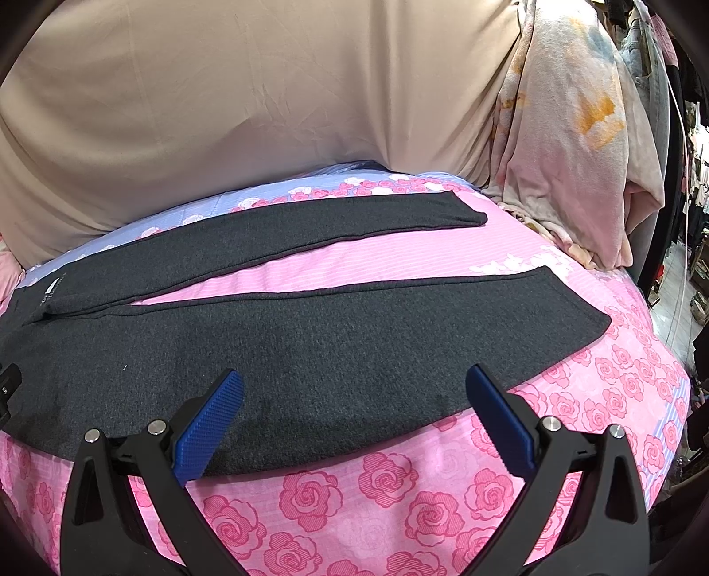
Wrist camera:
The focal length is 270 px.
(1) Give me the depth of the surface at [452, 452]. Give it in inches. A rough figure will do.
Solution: Looks like 5 in.
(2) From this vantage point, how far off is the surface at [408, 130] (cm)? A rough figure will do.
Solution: About 45 cm from the camera.
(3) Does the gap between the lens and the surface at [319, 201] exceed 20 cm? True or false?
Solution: true
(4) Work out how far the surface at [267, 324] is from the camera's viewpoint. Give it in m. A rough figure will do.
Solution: Its depth is about 0.20 m.
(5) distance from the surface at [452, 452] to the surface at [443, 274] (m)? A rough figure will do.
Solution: I get 0.18 m.
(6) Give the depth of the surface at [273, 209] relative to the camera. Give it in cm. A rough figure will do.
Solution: Estimated at 38 cm.
